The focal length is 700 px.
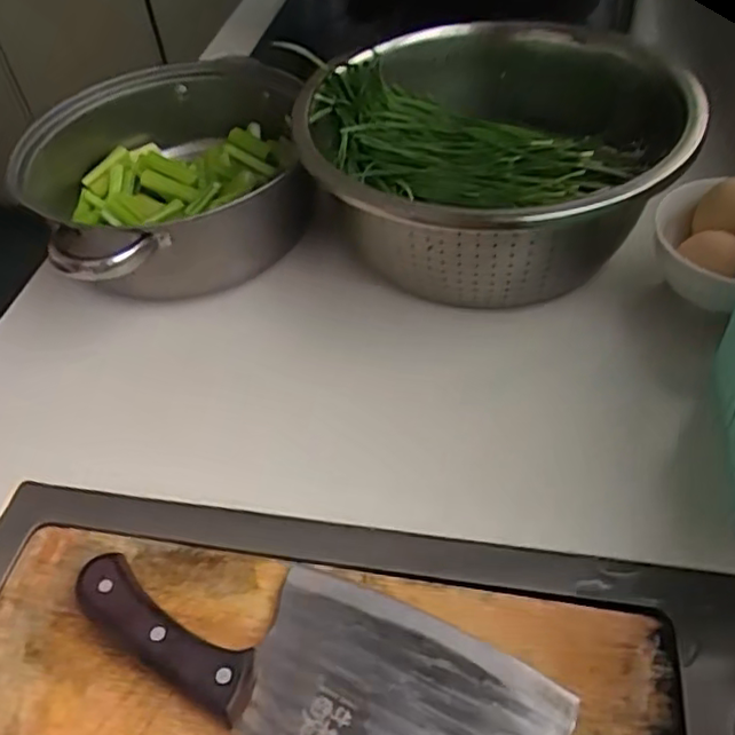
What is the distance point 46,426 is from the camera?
674 mm

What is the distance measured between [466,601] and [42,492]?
26.3cm

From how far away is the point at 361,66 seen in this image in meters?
0.55

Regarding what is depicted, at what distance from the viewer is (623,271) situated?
1.650ft

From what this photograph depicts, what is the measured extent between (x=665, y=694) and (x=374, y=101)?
0.45m

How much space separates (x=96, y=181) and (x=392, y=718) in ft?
1.59

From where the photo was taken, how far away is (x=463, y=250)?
426 mm

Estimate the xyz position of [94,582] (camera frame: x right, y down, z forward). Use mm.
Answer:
(-139, 109, 356)

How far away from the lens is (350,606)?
0.36m

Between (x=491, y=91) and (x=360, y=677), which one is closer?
(x=360, y=677)

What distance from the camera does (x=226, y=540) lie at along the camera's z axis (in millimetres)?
394

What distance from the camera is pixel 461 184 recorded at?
49.8 centimetres

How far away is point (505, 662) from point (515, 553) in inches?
2.27

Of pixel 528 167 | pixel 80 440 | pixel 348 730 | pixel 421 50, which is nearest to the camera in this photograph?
pixel 348 730

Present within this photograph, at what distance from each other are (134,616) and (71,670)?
0.165ft

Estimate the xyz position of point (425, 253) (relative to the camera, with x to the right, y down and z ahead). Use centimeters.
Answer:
(3.6, -7.1, 43.8)

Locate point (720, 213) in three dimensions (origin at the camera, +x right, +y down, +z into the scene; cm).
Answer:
(23.2, -10.1, 45.8)

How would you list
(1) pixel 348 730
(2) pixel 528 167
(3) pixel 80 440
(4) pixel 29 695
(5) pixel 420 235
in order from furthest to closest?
(3) pixel 80 440 → (2) pixel 528 167 → (5) pixel 420 235 → (4) pixel 29 695 → (1) pixel 348 730

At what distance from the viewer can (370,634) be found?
34.7 centimetres

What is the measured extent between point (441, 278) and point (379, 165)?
13.8cm

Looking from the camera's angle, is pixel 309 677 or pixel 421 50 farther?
pixel 421 50

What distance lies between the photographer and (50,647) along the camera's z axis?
36.6cm

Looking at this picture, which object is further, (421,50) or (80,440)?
(80,440)
